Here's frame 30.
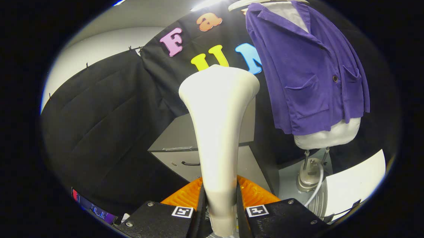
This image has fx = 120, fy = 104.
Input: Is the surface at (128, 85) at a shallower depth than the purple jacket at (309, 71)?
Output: no
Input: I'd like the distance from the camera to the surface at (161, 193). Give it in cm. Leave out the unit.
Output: 96.9
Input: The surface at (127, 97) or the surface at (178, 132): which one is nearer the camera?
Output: surface at (178, 132)
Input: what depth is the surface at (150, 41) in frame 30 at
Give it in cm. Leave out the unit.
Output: 92.7
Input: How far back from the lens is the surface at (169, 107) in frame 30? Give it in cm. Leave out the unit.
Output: 119.0
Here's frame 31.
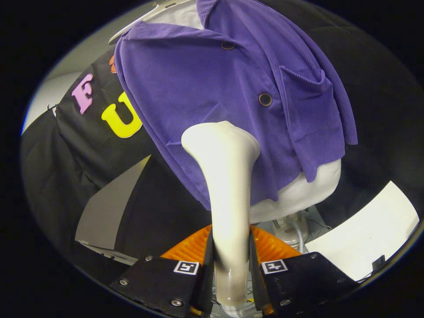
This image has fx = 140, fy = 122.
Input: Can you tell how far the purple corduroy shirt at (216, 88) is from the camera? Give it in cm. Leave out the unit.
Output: 21.0
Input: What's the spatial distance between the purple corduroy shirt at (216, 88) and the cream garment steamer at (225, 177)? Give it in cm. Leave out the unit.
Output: 17.5
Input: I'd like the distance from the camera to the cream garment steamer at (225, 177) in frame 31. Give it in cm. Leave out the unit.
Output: 11.6
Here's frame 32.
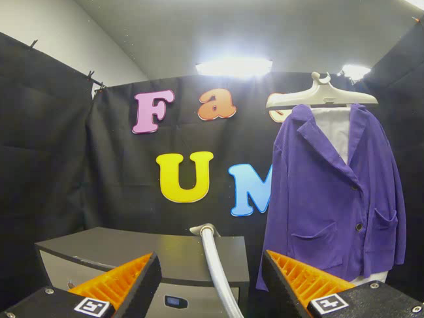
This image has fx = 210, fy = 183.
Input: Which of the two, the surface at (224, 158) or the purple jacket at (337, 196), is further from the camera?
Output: surface at (224, 158)
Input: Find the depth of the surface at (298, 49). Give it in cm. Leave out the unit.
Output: 255.7
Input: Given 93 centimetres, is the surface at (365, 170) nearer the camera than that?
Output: yes
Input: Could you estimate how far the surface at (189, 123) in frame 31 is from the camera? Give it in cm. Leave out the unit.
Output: 23.6
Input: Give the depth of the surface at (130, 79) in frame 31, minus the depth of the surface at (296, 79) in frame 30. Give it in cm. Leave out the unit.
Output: -11.4
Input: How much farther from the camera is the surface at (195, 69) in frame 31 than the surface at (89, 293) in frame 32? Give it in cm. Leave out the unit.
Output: 11.9
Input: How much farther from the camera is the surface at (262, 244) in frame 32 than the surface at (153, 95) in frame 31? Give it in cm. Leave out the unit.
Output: 68.6
